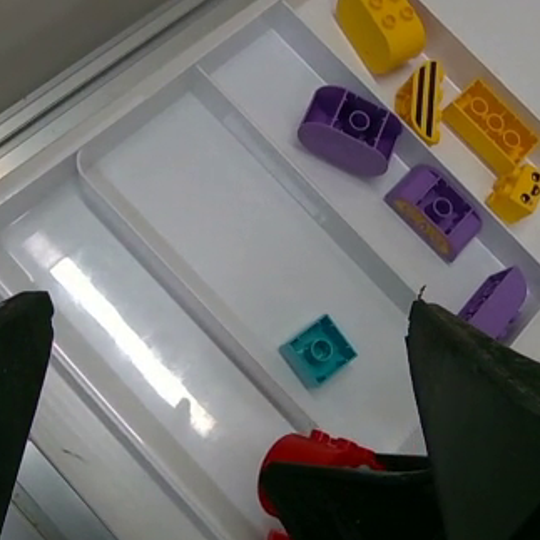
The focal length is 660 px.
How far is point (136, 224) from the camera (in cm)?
40.6
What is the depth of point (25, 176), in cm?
37.2
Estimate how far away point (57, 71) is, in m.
0.46
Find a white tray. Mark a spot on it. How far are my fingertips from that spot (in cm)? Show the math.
Where the fingertips would meet: at (225, 313), depth ≈ 14.9 cm
White tray: at (191, 238), depth ≈ 41.1 cm
Ahead = object depth − fingertip depth = 41.1 − 14.9 = 26.2 cm
Right of the fingertips ≈ -3.2 cm
Down from the fingertips ≈ -1.8 cm
Total distance = √(ahead² + right² + down²) = √(26.2² + (-3.2)² + (-1.8)²) = 26.5 cm
